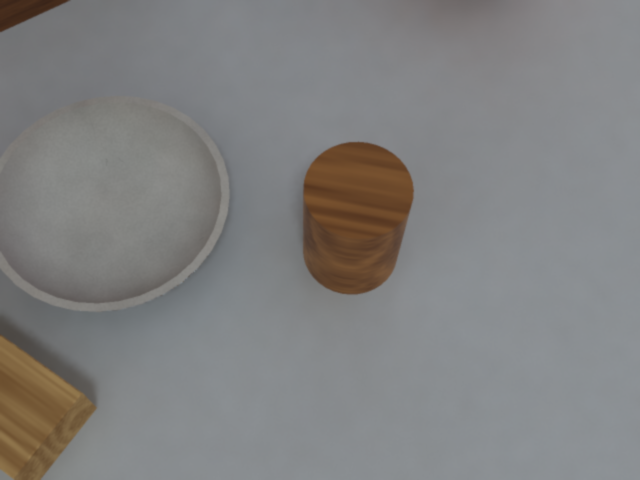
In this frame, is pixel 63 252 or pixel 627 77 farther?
pixel 627 77

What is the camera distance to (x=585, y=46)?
1.163 ft

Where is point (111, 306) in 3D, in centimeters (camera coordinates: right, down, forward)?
(-7.1, 2.3, 27.5)

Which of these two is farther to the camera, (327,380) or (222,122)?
(222,122)

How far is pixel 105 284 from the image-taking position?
29.6 cm

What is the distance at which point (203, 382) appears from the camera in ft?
0.94

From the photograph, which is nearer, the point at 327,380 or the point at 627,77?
the point at 327,380

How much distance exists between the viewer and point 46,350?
0.954 feet

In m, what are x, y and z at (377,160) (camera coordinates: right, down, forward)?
(0.019, -0.027, 0.271)

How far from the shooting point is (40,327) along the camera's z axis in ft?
0.97

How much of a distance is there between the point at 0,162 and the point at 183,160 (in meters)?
0.07

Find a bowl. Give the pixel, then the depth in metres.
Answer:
(109,203), 0.312 metres

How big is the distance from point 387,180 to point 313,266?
0.05m

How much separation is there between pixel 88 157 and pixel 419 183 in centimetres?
13.2

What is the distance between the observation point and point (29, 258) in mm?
294

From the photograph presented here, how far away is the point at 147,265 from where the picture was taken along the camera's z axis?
301 mm

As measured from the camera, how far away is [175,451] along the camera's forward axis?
276mm
